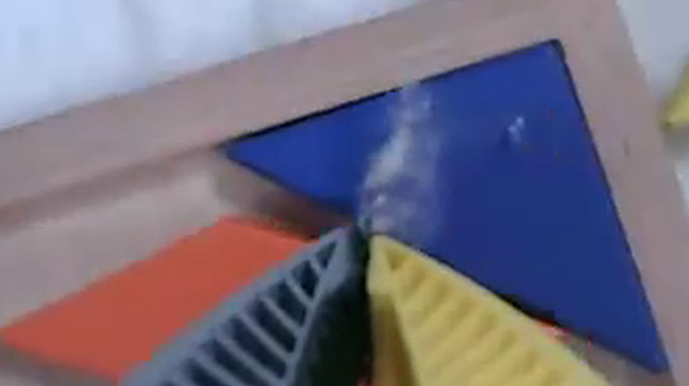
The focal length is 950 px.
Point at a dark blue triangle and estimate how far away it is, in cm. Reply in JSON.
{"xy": [500, 196], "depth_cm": 11.6}
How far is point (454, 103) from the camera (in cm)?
11.6
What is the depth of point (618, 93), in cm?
11.8
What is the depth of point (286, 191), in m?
0.121
